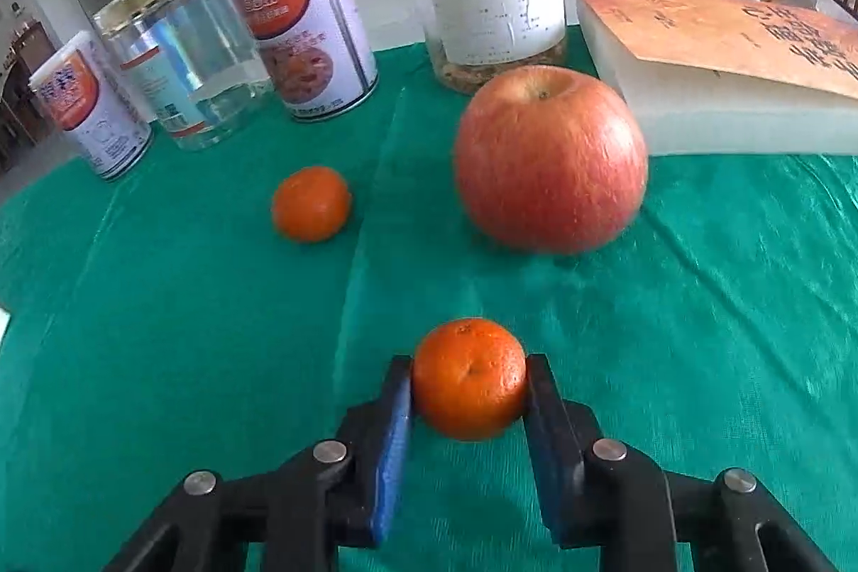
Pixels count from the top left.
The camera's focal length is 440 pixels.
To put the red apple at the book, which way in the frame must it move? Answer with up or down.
Up.
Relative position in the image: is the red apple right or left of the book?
Left.
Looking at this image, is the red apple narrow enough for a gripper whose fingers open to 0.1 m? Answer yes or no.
Yes.
